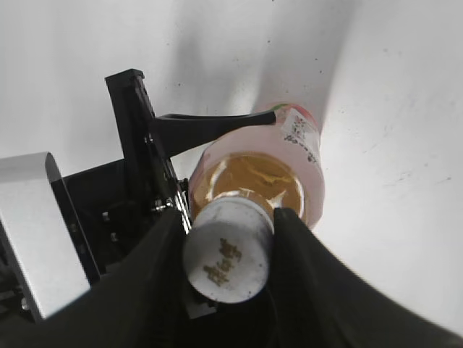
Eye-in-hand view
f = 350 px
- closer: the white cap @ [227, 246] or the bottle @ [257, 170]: the white cap
